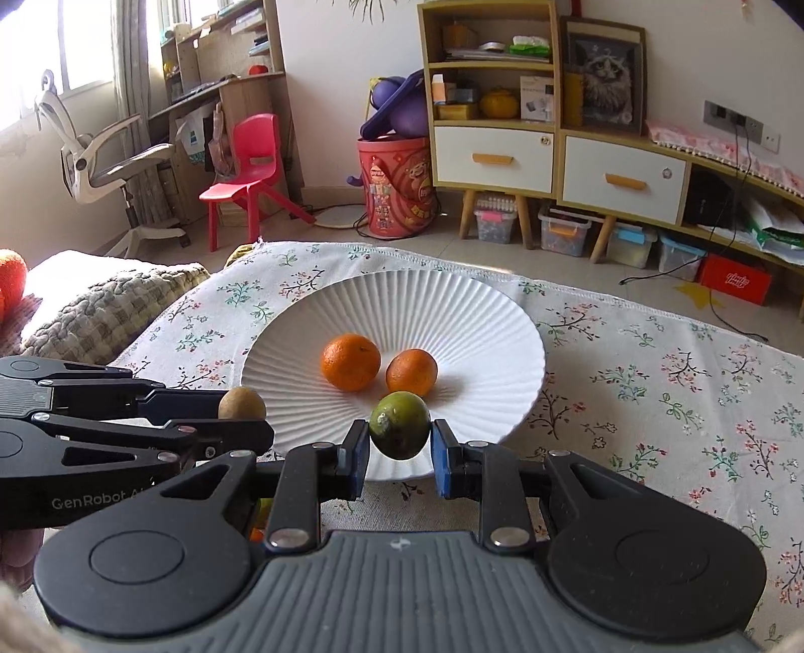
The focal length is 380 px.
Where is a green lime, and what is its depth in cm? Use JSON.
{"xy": [399, 424], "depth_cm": 13.4}
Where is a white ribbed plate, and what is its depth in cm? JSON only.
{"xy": [477, 311], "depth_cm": 29.2}
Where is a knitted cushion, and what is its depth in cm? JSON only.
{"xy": [100, 306], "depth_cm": 35.4}
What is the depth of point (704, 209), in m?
0.752
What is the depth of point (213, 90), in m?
1.183
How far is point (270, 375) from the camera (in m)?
0.255
